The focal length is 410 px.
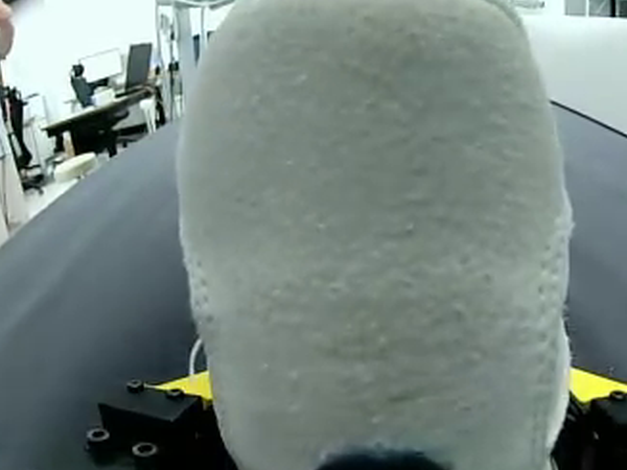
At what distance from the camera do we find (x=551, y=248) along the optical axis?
5.4 cm

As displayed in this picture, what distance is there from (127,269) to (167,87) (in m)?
2.07

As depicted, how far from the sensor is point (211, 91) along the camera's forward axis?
0.06 metres

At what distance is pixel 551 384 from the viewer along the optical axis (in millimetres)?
55

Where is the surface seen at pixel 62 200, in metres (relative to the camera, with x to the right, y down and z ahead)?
(-0.296, -0.036, 0.402)

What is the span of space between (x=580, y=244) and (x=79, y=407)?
26.3 cm

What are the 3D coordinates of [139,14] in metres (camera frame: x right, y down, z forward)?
(-2.321, -2.641, 4.157)

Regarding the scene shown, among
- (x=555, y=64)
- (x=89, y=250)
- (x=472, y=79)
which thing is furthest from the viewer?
(x=555, y=64)

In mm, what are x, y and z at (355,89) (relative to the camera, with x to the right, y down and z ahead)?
(6, -21, 55)

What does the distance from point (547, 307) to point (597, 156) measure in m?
0.35

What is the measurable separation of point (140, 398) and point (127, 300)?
145mm

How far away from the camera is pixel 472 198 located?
5.4 cm

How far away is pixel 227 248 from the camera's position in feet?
0.21

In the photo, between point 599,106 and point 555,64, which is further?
point 555,64

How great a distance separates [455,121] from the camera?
0.05m

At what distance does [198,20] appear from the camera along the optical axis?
75.05 inches

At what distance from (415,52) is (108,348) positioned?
0.609 feet

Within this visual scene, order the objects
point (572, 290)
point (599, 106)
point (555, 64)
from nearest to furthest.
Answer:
point (572, 290) → point (599, 106) → point (555, 64)

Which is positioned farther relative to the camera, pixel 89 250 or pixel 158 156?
pixel 158 156

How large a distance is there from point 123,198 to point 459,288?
373 mm

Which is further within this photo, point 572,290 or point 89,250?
point 89,250

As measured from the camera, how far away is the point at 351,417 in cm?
5.7

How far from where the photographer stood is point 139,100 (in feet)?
6.03
